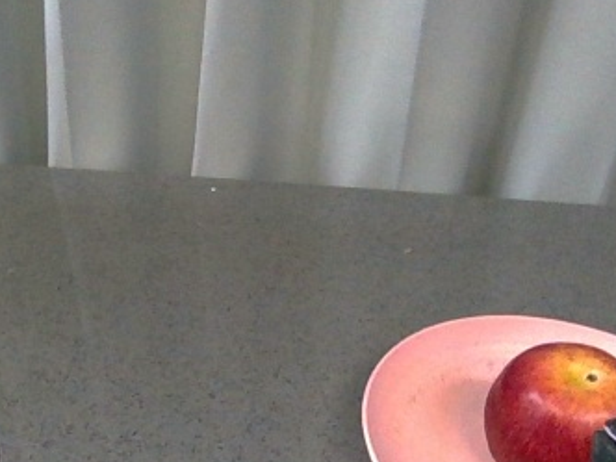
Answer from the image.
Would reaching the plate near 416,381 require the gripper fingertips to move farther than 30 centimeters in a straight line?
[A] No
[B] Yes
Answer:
B
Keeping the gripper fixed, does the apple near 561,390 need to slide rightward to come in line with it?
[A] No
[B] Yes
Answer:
A
